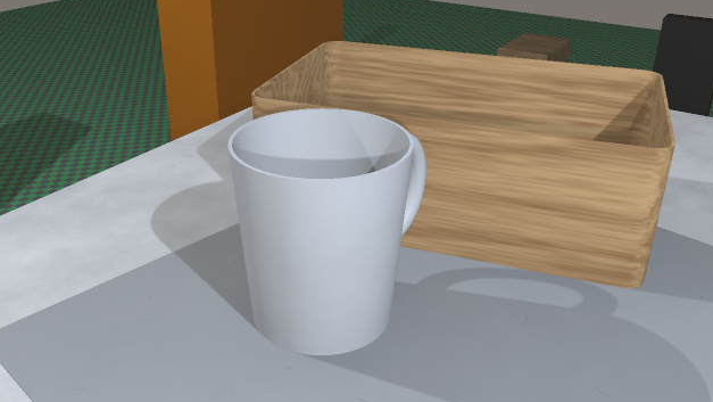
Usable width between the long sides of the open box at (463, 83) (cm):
14.7
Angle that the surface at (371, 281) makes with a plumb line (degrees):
4
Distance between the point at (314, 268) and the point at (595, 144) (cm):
17.0
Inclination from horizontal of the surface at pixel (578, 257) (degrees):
90
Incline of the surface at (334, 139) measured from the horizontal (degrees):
86
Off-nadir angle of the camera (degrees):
62
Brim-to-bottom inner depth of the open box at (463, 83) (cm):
8.6
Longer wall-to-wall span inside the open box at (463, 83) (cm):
24.7
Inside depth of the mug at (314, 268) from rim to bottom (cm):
9.7
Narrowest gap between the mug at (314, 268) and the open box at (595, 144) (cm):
0.4
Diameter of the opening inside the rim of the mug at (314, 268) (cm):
8.7
